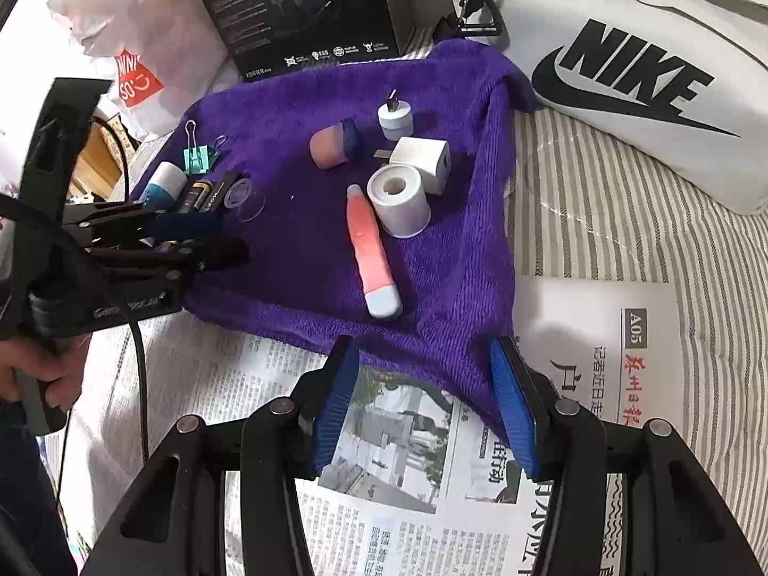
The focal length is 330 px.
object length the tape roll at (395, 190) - 1.6 in
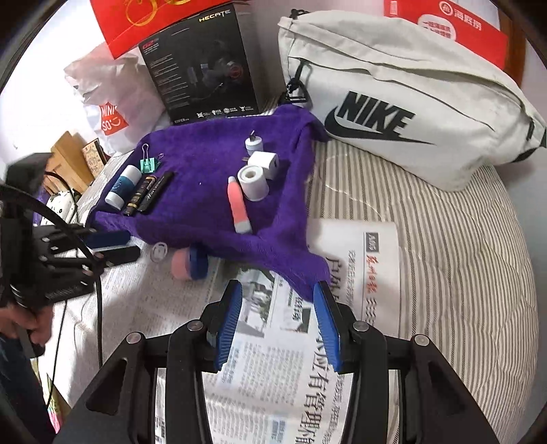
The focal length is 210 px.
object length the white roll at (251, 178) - 1.7 in
